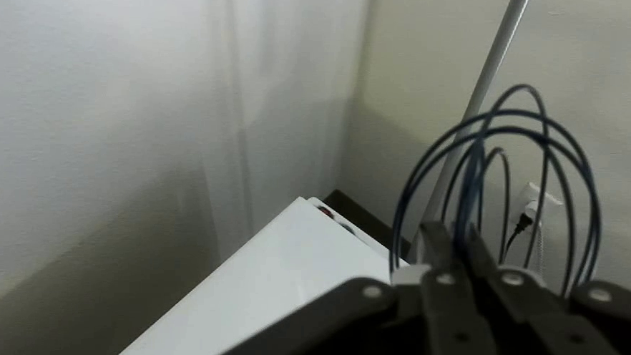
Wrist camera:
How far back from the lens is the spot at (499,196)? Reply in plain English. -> That's 1002mm.
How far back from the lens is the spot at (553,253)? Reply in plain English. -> That's 974mm.
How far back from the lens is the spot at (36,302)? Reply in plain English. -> That's 742mm.
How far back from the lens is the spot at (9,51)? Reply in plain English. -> That's 518mm.
